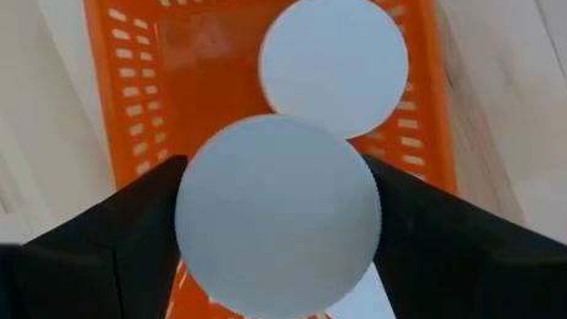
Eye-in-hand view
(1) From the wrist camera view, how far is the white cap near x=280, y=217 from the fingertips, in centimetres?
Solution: 2.5
